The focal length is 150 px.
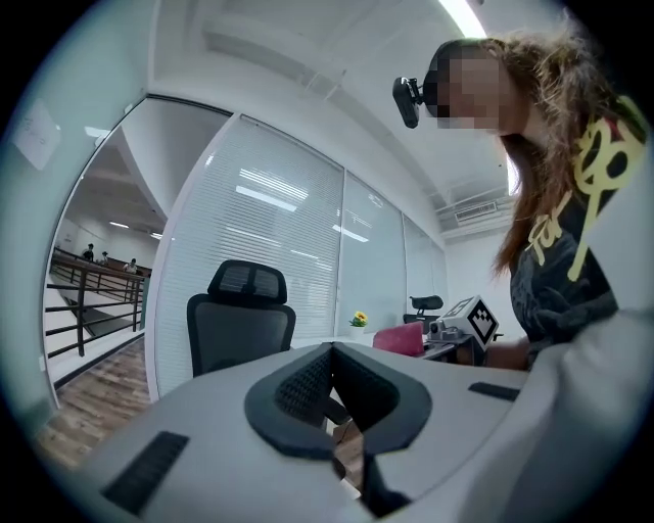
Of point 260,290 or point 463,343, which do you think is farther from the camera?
point 260,290

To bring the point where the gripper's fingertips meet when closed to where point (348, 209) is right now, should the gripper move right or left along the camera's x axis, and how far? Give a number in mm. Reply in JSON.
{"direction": "right", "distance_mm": 178}

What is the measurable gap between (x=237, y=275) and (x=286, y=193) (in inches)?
27.73

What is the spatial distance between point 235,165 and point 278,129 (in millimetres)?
560

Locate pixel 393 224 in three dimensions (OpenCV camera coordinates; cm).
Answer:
(83.8, -50.0, 187.0)

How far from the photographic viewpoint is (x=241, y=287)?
651mm

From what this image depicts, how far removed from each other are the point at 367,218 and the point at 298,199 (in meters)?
0.760

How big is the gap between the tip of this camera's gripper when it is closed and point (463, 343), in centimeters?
20.3

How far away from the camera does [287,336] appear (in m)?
0.767

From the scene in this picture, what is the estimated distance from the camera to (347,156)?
59.26 inches

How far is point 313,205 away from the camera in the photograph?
1.167 metres

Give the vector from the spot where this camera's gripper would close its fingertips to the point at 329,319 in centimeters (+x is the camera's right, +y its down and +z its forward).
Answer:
(-0.3, 35.4, 96.2)

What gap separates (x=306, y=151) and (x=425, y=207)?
2.745m

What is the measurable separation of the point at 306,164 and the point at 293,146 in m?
0.210

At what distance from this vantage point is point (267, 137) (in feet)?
3.299

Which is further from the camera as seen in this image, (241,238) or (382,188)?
(382,188)

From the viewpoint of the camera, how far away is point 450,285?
3.062 m

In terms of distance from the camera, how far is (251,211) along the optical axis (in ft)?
2.898

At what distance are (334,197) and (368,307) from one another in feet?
3.392

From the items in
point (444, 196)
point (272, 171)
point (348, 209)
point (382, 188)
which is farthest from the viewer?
point (444, 196)

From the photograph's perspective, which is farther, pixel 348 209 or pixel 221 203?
pixel 348 209

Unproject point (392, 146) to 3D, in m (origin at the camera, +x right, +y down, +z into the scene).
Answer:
(1.028, -1.875, 2.028)

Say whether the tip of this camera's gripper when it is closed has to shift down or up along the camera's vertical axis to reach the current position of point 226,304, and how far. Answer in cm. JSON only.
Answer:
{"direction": "down", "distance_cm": 14.6}

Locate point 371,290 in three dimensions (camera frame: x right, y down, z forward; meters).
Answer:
(0.393, 0.257, 1.383)

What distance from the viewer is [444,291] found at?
2.848m

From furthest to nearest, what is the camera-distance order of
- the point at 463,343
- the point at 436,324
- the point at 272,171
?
the point at 272,171 → the point at 436,324 → the point at 463,343

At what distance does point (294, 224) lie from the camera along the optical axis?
1.047 meters
